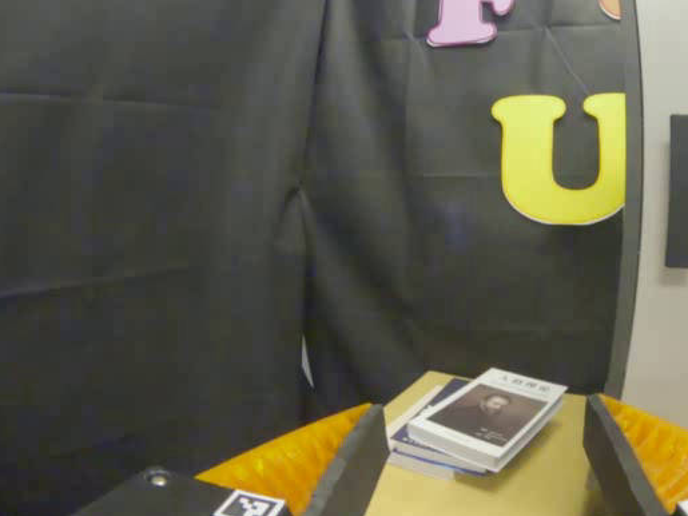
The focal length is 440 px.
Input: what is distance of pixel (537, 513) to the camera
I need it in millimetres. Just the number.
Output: 500
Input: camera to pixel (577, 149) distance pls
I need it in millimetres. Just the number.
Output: 783
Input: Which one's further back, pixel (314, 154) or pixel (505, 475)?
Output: pixel (314, 154)
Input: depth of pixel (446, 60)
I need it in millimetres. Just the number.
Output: 935
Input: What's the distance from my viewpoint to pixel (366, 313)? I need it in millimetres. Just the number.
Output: 1106
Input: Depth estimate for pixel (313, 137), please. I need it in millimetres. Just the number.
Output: 1128
